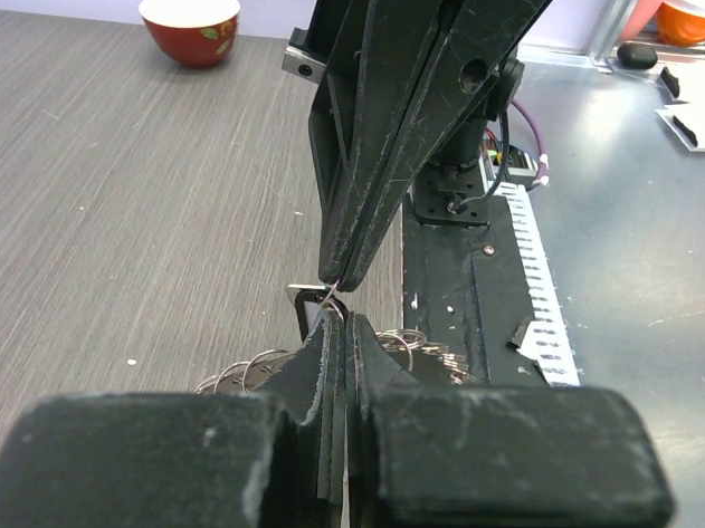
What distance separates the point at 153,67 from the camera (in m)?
0.554

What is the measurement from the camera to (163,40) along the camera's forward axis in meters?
0.512

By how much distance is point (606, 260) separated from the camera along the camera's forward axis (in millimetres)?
391

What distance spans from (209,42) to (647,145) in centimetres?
53.1

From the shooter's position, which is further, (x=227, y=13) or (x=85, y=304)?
(x=227, y=13)

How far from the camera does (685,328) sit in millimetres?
348

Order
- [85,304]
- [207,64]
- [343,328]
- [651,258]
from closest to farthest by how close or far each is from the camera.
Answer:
[343,328] < [85,304] < [651,258] < [207,64]

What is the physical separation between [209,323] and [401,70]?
25.0 centimetres

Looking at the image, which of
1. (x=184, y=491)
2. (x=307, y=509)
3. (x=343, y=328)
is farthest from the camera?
(x=343, y=328)

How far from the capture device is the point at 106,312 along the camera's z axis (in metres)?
0.324

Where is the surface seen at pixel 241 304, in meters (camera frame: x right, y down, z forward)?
(-0.085, 0.031, 0.338)

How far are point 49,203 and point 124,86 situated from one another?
204mm

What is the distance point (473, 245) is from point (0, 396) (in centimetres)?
36.6

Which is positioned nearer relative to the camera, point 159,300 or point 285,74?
point 159,300

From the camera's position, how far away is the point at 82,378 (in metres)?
0.291

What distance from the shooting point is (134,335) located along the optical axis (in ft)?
1.030

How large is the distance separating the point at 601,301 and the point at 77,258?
0.432m

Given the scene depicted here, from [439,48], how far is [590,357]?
11.21 inches

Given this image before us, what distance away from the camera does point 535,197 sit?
442 millimetres

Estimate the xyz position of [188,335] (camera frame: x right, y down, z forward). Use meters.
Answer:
(-0.119, 0.052, 0.317)

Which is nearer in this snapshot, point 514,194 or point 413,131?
point 413,131

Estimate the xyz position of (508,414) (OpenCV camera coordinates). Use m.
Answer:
(0.012, 0.012, 0.033)

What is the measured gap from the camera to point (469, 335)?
13.11 inches
